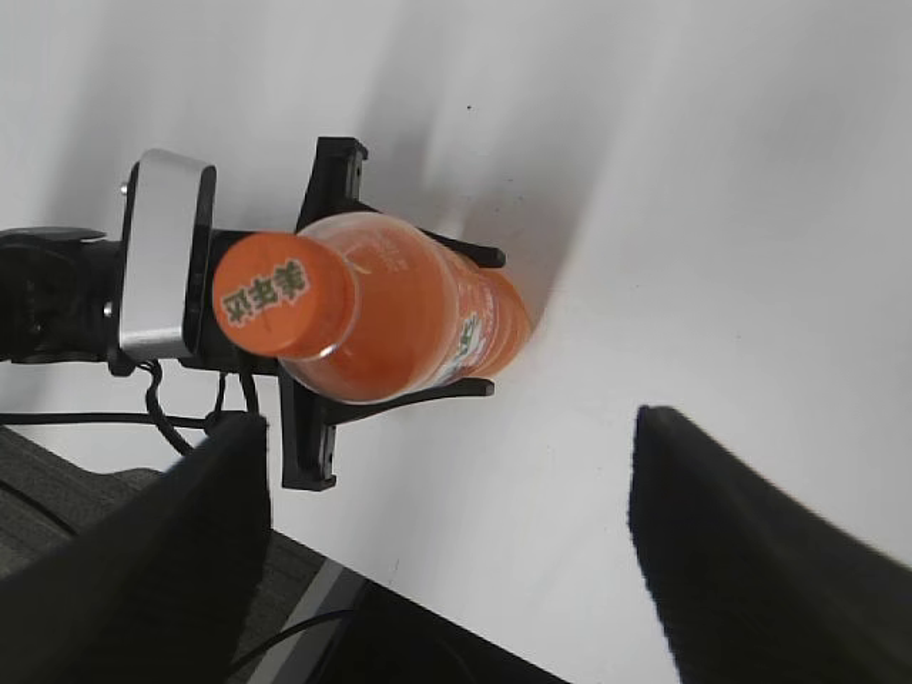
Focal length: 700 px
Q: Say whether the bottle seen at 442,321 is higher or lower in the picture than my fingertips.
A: The bottle seen at 442,321 is higher in the picture.
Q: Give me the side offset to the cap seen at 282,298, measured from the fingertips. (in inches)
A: Close to 1.6 in to the left.
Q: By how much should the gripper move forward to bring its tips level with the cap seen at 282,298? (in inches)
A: 2.3 in or so.
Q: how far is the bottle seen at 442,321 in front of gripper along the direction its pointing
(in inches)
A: 4.0 in or so.
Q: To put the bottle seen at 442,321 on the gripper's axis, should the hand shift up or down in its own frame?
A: You'd move down.
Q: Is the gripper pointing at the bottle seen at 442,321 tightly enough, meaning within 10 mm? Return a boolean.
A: False
